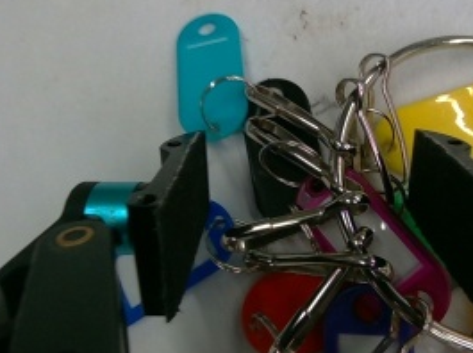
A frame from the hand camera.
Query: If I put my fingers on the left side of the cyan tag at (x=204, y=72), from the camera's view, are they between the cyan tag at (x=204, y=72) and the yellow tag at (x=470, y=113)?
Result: no
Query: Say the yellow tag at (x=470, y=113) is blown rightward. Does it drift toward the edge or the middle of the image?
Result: the edge
